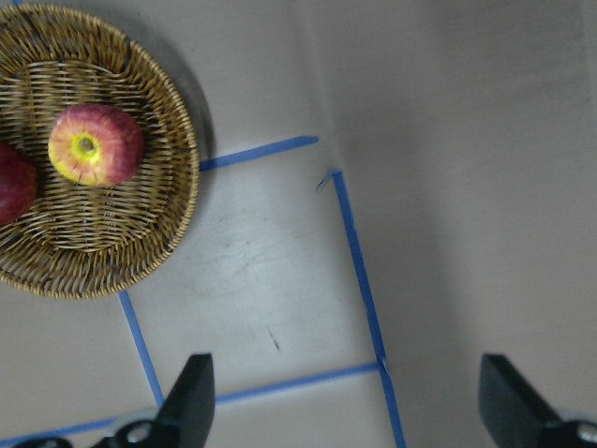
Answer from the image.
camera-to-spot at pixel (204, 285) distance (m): 0.426
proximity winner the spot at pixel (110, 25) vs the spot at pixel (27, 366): spot at pixel (110, 25)
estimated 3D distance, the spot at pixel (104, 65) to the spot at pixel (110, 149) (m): 0.091
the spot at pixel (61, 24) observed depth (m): 0.355
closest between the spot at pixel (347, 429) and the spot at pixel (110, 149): spot at pixel (110, 149)
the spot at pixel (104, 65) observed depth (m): 0.378
